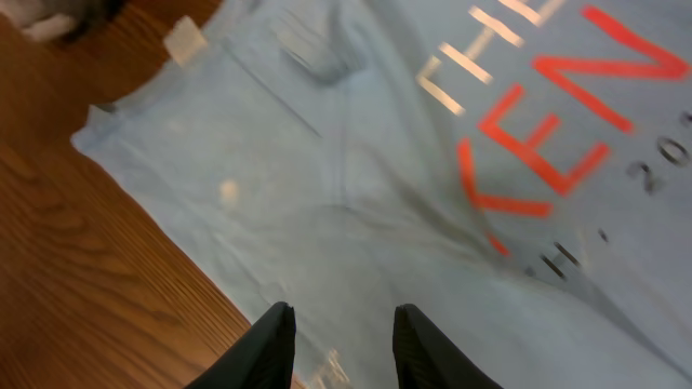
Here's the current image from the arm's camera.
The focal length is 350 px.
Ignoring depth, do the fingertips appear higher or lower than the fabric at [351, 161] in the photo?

lower

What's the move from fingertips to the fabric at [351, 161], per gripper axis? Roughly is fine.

0.00 m to the right / 0.00 m up / 0.12 m forward

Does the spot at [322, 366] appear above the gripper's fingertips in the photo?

no

